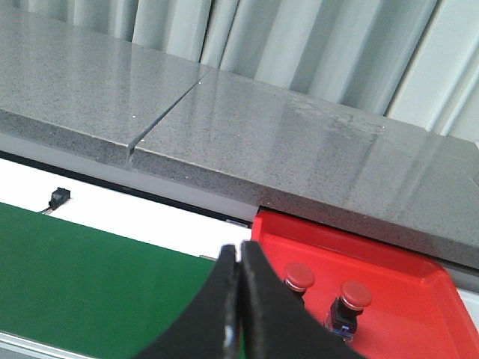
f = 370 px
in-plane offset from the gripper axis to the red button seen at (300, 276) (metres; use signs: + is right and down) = 0.069, 0.198
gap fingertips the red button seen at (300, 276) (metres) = 0.339
